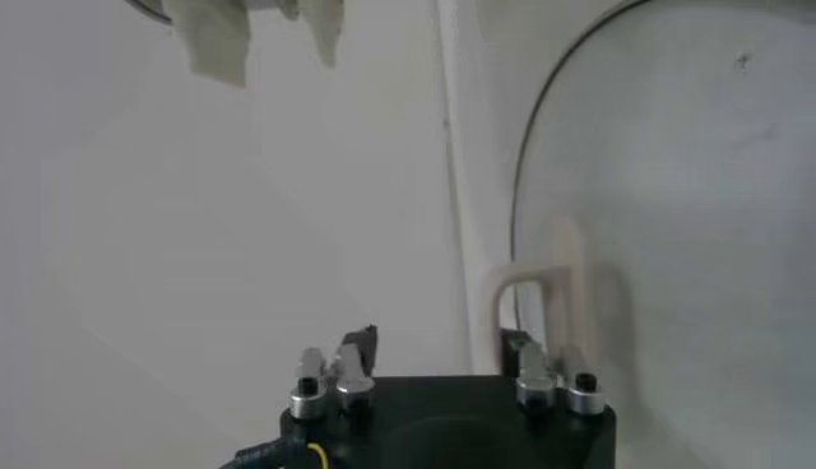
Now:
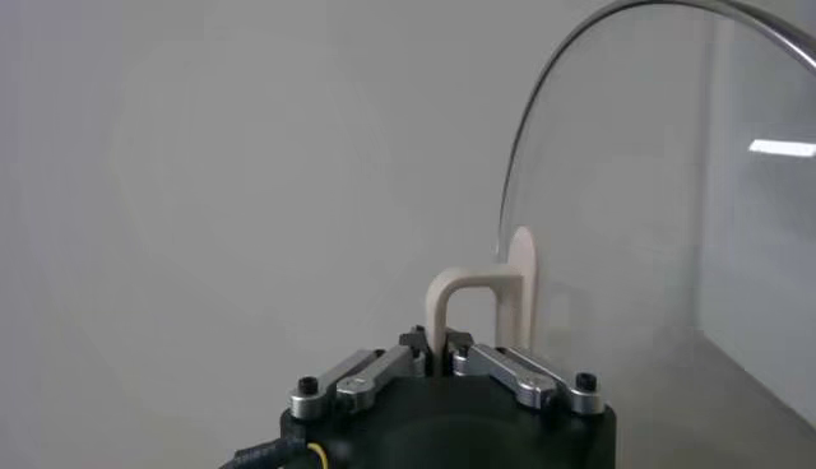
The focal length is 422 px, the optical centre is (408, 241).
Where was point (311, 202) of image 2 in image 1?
[31, 285]
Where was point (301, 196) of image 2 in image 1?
[17, 280]
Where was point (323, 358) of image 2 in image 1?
out of view
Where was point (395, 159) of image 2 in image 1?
[135, 234]
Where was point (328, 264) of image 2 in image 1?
[58, 359]
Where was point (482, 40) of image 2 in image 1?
[222, 107]
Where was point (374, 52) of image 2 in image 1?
[99, 117]
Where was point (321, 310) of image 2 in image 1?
[52, 417]
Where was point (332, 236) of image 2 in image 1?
[61, 325]
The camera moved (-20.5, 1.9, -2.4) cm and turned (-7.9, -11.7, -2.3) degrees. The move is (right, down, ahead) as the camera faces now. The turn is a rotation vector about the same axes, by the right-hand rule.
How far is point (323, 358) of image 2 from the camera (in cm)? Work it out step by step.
Same point in image 1: out of view, so can't triangulate
Depth ≈ 68.7 cm
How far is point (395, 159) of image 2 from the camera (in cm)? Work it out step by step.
Same point in image 1: (135, 234)
Lens distortion: small
With the camera's turn undone = (135, 234) rotated by (7.9, 11.7, 2.3) degrees = (243, 170)
Parallax in x = 243 − 395 = -152 px
Pixels from centre = 243 − 408 = -165 px
Depth = (focal length × move right − pixels from centre × move ahead) ÷ parallax = (422 × (-20.5) − (-165) × (-2.4)) ÷ (-152) = (-8651 − 396) ÷ (-152) = -9047 ÷ (-152) = 59.5 cm
